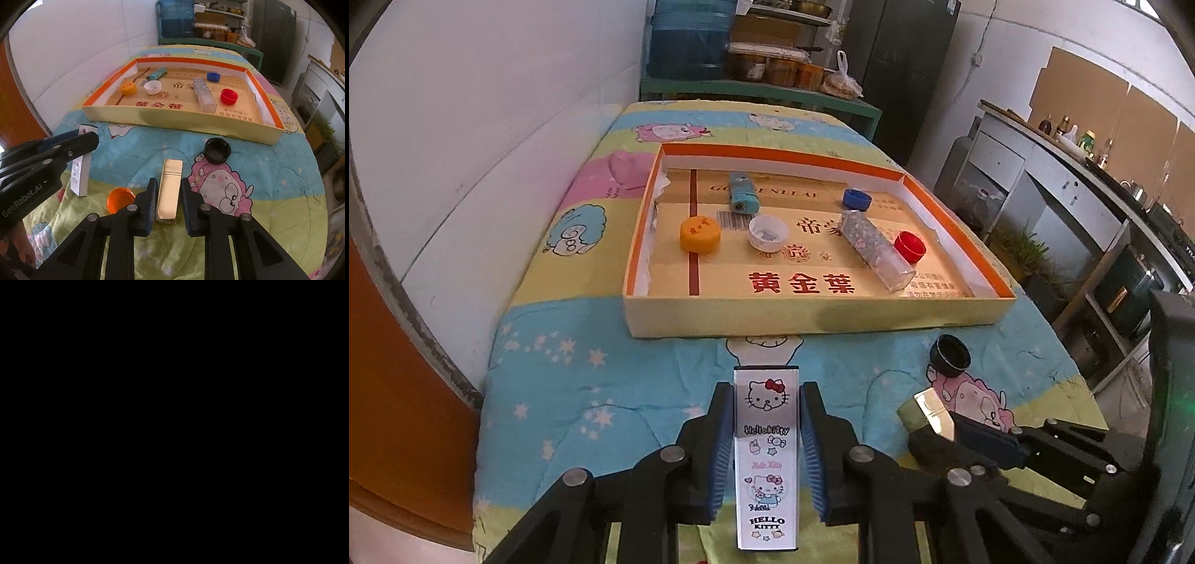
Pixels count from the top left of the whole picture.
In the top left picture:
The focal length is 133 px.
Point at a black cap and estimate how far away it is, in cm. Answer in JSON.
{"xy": [217, 151], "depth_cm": 14.2}
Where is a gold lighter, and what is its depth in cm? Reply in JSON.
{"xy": [170, 187], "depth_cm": 10.8}
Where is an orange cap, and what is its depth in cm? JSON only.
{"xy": [119, 199], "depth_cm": 11.6}
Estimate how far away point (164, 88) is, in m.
0.229
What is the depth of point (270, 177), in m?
0.125
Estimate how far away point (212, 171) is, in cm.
13.5
